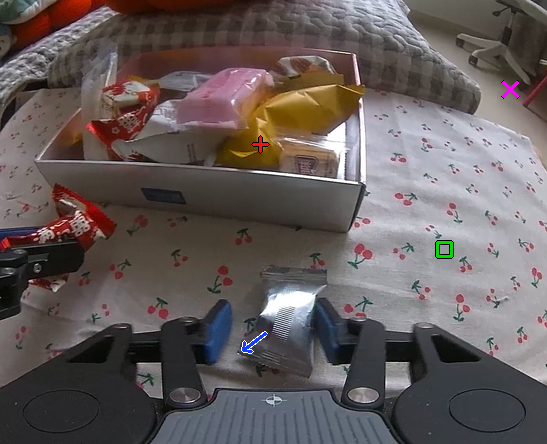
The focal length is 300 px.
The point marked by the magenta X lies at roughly 1069 mm from the camera.
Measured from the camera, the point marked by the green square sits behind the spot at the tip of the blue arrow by 46 mm.
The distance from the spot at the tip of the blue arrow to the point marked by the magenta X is 1695 mm.
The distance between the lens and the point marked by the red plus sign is 173 mm.
